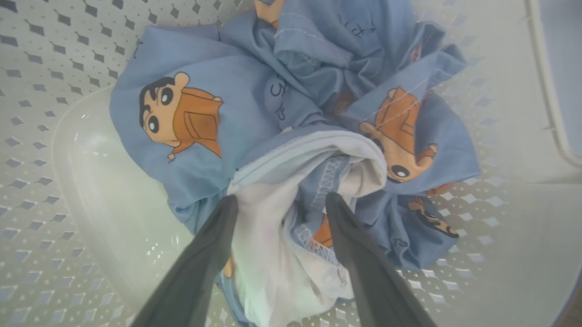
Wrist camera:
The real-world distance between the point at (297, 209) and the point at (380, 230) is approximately 6.3 centimetres.
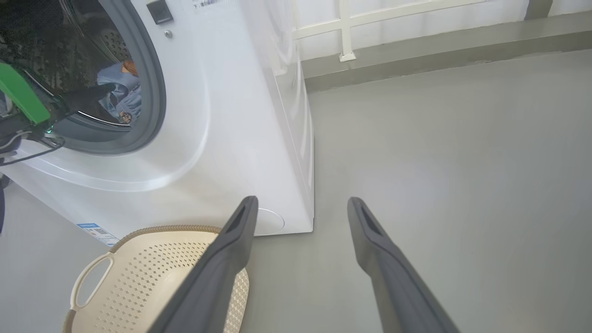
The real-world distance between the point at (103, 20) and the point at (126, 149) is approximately 45.5 centimetres.
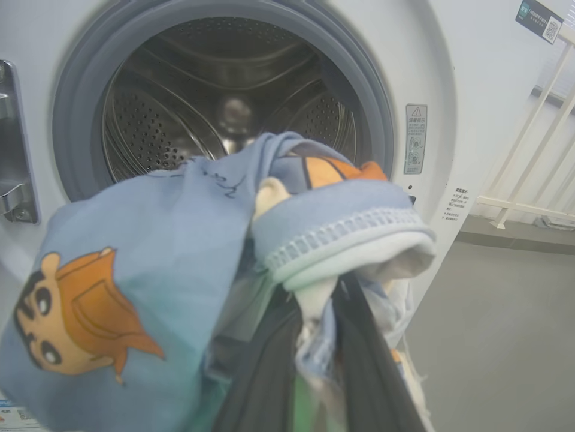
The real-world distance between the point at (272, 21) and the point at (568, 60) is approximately 167.1 centimetres.
